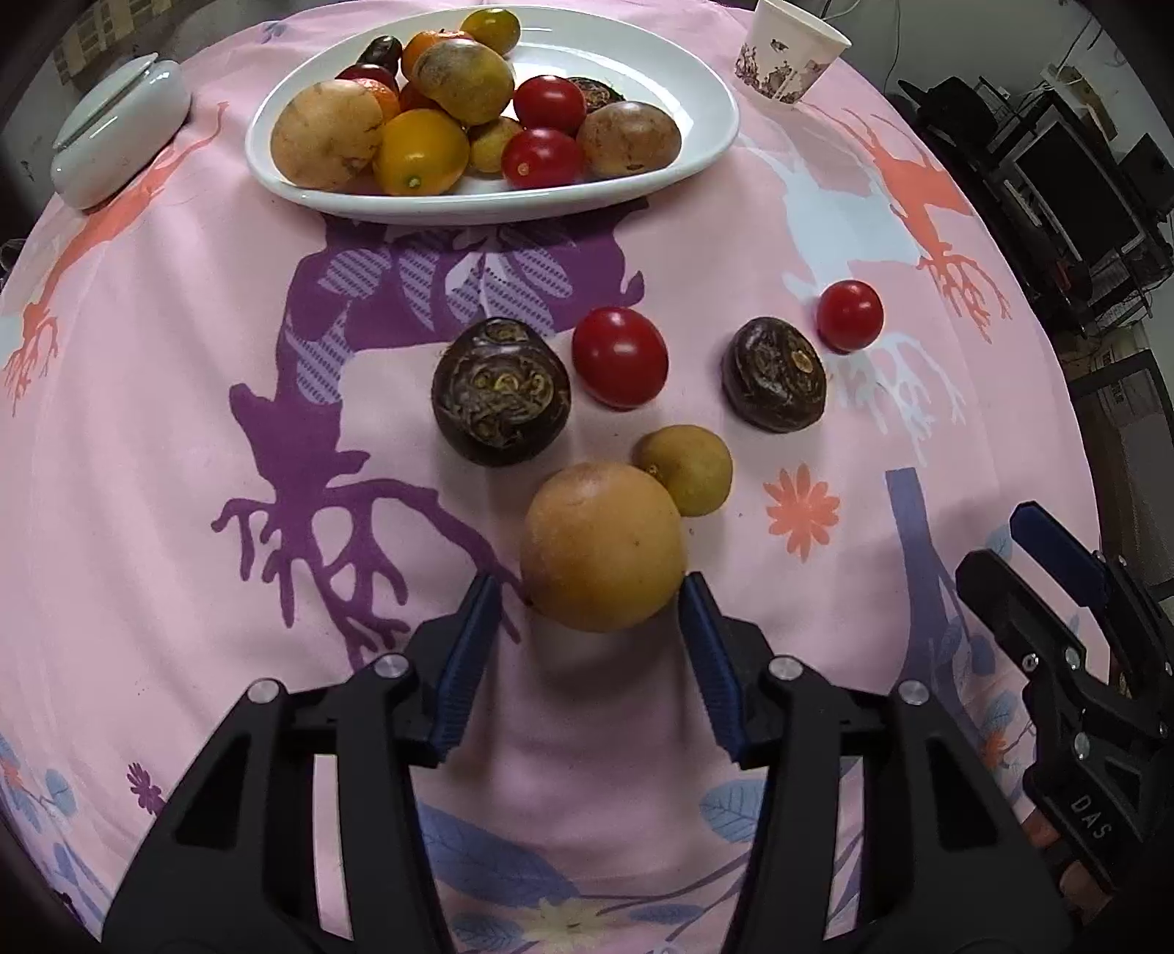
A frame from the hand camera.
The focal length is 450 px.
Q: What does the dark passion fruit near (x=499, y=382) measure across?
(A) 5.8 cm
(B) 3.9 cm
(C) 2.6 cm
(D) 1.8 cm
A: (B)
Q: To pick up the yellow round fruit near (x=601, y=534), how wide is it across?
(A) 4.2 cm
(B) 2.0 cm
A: (A)
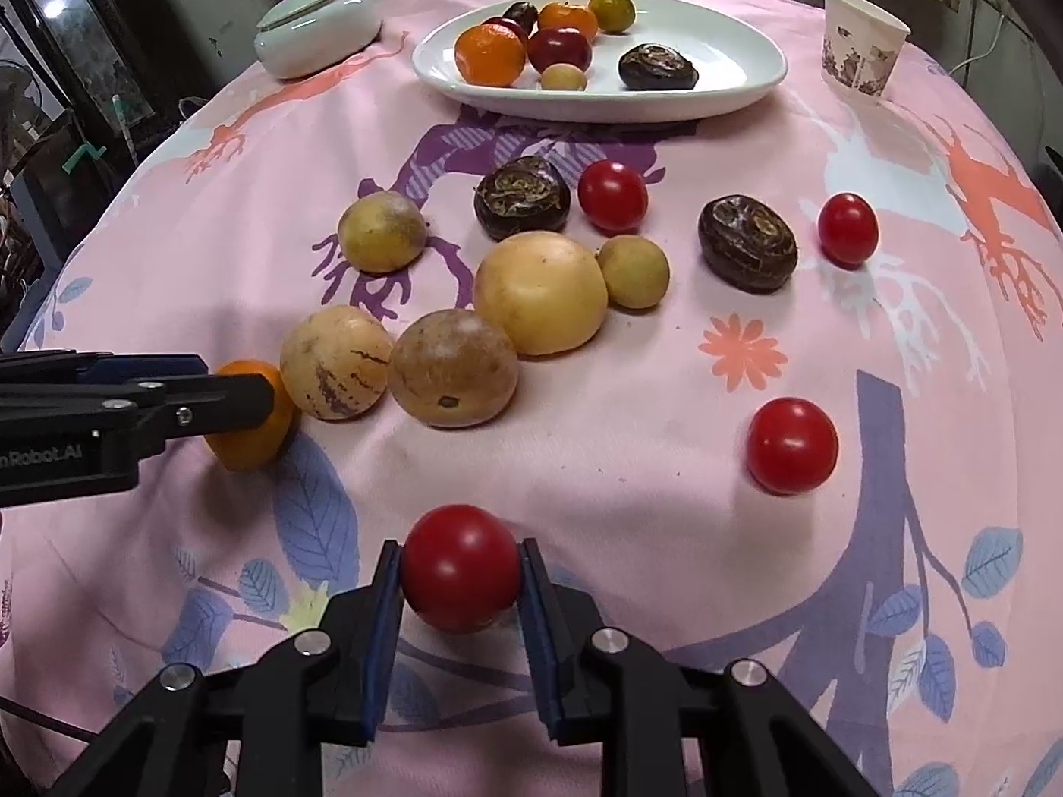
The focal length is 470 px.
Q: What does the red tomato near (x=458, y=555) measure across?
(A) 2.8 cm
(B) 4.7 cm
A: (A)
